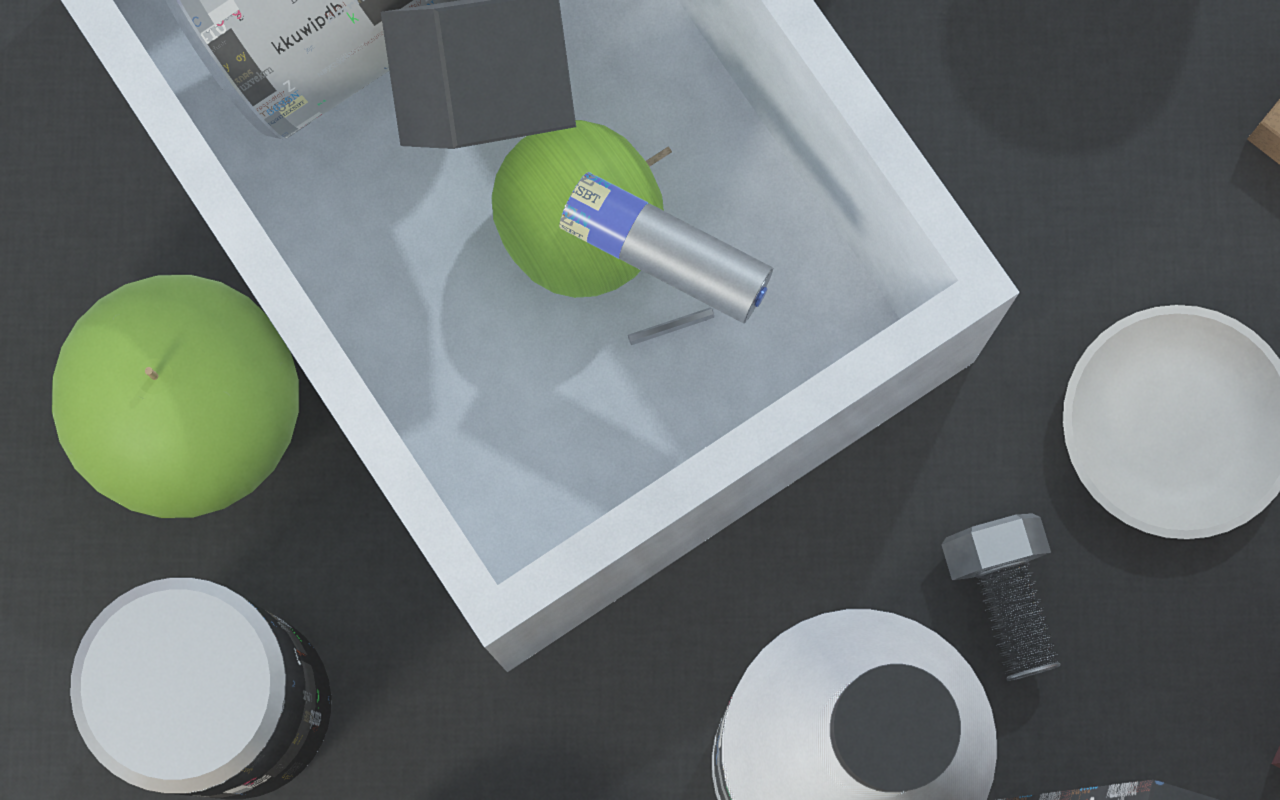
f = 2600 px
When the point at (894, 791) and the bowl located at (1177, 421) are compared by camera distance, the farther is the bowl located at (1177, 421).
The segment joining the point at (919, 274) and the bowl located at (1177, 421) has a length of 12.7 centimeters.
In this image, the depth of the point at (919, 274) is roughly 86.1 centimeters.
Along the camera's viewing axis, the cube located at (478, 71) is 81.9 centimeters out.
